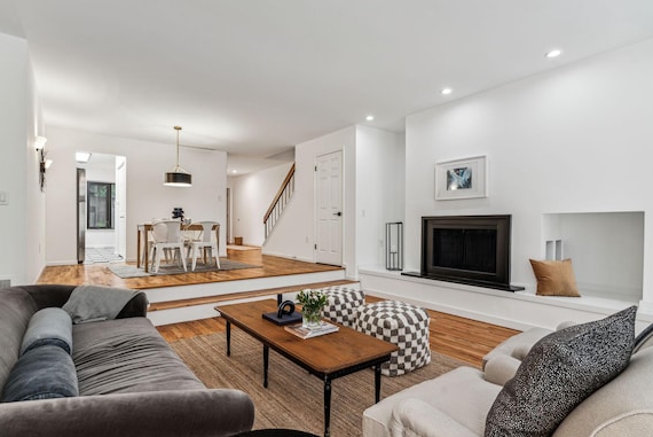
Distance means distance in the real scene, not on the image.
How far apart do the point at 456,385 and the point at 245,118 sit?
16.1ft

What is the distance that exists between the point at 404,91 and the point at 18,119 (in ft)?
13.5

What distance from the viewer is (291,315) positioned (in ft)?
8.35

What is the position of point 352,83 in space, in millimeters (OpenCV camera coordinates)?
(309, -1615, 4062)

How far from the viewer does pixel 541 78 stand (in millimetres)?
3796

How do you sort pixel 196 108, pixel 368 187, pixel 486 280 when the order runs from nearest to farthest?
pixel 486 280
pixel 196 108
pixel 368 187

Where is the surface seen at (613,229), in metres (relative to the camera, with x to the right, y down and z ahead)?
(3.08, 0.13, 3.64)

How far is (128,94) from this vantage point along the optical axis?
4.36 metres

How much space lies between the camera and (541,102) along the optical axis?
12.5 feet

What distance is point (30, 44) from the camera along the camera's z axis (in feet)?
10.3

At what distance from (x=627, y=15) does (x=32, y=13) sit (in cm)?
477

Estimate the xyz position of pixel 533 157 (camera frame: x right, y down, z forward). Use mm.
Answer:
(2354, -688, 3873)

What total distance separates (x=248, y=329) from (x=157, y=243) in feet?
11.5

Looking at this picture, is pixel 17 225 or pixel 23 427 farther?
pixel 17 225

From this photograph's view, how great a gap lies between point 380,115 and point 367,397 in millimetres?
4141

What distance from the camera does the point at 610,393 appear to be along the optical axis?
0.81m

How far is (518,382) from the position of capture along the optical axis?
39.0 inches

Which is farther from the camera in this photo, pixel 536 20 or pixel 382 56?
pixel 382 56

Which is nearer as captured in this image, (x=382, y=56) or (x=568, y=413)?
(x=568, y=413)

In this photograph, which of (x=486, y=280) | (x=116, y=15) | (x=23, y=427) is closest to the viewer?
(x=23, y=427)

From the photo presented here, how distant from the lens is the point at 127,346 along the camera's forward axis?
196 cm

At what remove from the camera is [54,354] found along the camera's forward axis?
1.44m

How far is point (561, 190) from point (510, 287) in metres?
1.18
